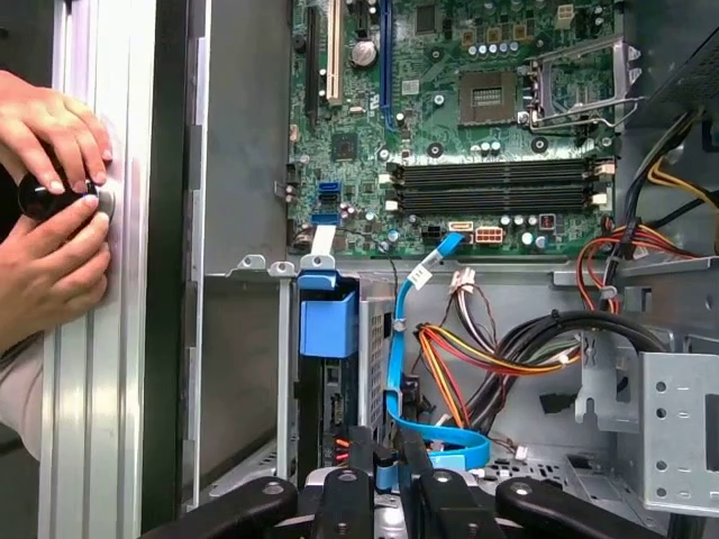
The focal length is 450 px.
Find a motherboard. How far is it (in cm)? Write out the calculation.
Pixel: (445, 117)
Edge pixels: (290, 128), (617, 128)
Size in pixels = 617 − 290 = 327 px
Actual size ≈ 24.3 cm
Distance from the camera = focal length × actual size / size in pixels = 450 × 24.3 / 327 = 33.4 cm
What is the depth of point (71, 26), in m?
0.444
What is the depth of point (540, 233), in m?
0.316
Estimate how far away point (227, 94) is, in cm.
28.2
